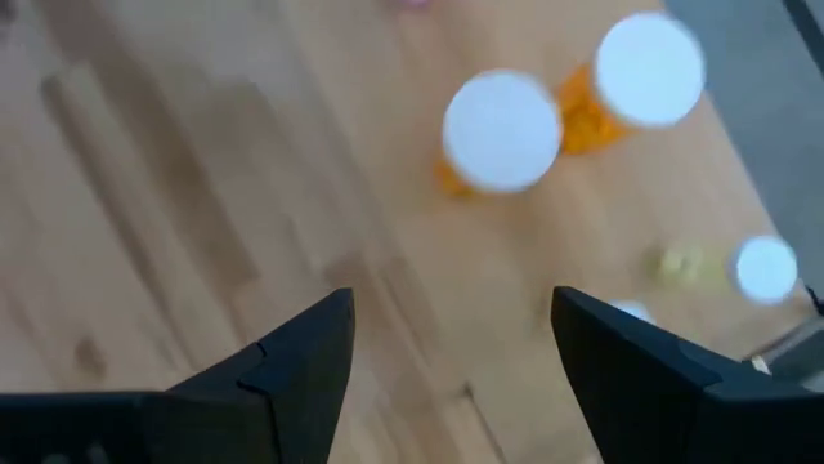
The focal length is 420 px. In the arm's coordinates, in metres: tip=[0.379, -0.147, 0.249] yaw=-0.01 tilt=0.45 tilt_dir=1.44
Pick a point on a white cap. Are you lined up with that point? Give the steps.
White cap: pixel (502, 120)
Where the gripper would land: (428, 287)
Gap right in the image ≈ 0.023 m
Gap up in the image ≈ 0.065 m
Image right, in the arm's axes = (cos(yaw), sin(yaw)) = (cos(-0.01), sin(-0.01)) = (1.000, -0.010)
Image up, in the arm's axes = (-sin(yaw), cos(yaw)) = (0.010, 1.000)
Move = gap right × image right + gap up × image up = 0.023 × (1.000, -0.010) + 0.065 × (0.010, 1.000) = (0.024, 0.065) m
Goal = tip + move = (0.379, -0.147) + (0.024, 0.065) = (0.403, -0.082) m
Length of the move = √(0.024² + 0.065²) = 0.069 m
Lined up (within 0.02 m)? 0.069 ≥ 0.02, so no
